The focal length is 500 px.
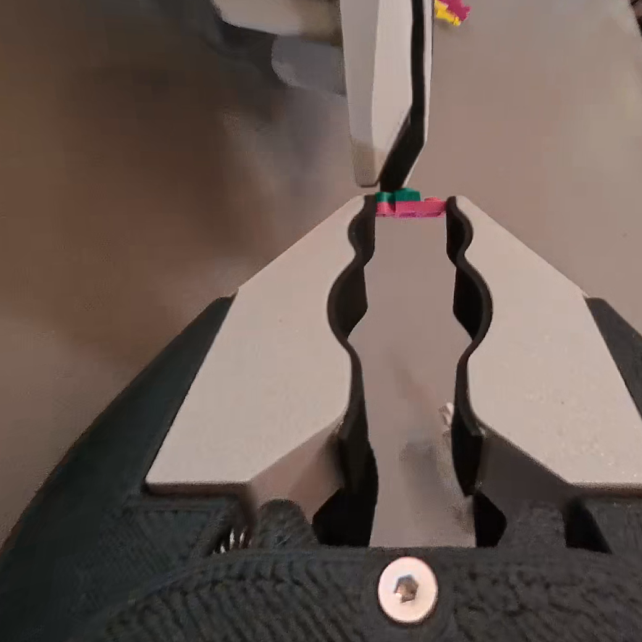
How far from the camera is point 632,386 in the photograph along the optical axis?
0.072m

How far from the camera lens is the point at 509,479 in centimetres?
7.0

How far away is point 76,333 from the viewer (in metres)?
0.155

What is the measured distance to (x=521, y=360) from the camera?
7.9cm

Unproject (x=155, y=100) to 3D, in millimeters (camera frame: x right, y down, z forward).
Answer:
(-57, -79, 179)

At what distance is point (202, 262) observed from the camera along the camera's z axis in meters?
0.173

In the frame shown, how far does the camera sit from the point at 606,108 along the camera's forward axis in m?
0.333

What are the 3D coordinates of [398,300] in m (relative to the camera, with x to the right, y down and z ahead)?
(0.033, -0.009, 0.204)

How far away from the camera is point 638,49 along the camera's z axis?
39.4 cm

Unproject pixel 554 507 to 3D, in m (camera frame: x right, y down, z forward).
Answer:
(0.029, 0.022, 0.060)

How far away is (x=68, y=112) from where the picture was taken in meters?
0.166

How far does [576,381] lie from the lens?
0.242 ft
